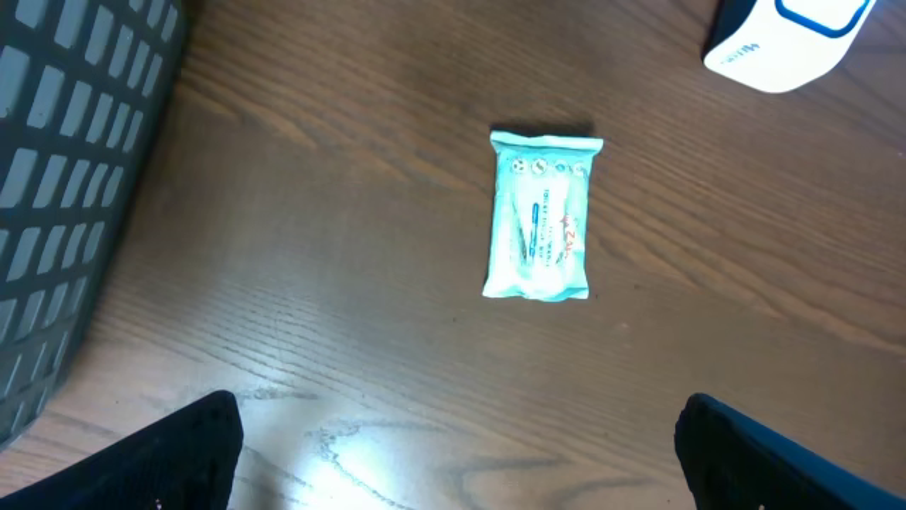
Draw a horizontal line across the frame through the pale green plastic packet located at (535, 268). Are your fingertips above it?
No.
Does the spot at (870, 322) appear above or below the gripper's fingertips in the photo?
In the photo, the spot at (870, 322) is above the gripper's fingertips.
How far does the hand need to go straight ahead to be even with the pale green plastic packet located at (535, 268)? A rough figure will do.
The pale green plastic packet located at (535, 268) is 25 cm ahead.
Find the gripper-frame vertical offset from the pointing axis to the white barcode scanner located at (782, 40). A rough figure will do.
The TCP, moving up or down in the gripper's frame to center on the white barcode scanner located at (782, 40), needs to go 7 cm up.
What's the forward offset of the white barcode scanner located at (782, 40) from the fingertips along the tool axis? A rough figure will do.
I'd say 32 cm.
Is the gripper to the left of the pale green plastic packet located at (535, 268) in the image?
Yes
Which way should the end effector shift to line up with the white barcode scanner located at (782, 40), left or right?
Right, judging by the image.
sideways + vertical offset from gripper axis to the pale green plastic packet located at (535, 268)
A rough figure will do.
The alignment correction needed for the pale green plastic packet located at (535, 268) in the gripper's own frame is 6 cm to the right and 10 cm down.
